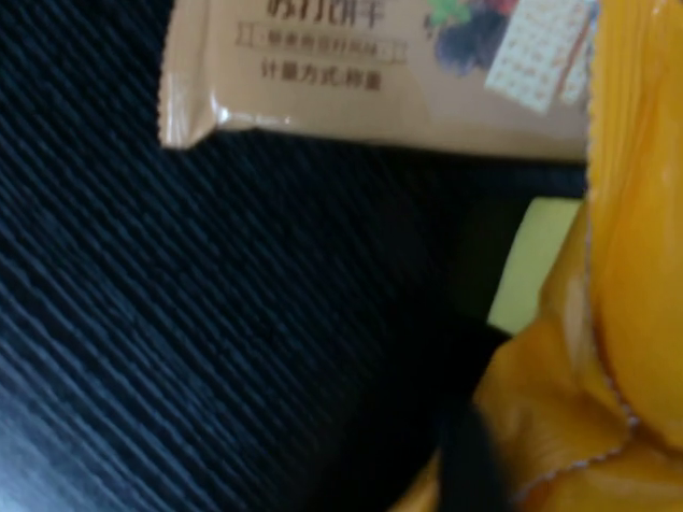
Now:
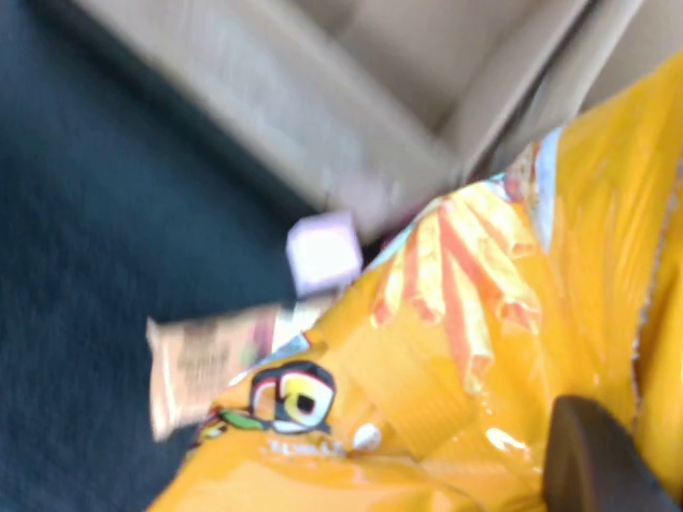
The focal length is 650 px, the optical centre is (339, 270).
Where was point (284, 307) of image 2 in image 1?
out of view
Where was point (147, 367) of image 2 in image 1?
out of view
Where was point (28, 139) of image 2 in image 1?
out of view
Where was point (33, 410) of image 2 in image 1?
out of view
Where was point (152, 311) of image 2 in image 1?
out of view
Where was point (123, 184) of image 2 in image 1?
out of view
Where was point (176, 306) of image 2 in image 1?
out of view
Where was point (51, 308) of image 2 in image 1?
out of view
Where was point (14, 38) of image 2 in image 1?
out of view
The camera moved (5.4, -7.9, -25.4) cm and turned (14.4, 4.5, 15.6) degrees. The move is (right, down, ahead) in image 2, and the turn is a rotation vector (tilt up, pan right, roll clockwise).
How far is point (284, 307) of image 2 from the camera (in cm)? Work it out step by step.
Match in image 1: out of view, so can't triangulate
Depth ≈ 44.5 cm
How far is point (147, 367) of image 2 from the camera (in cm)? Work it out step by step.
Match in image 1: out of view, so can't triangulate
Depth ≈ 41.1 cm
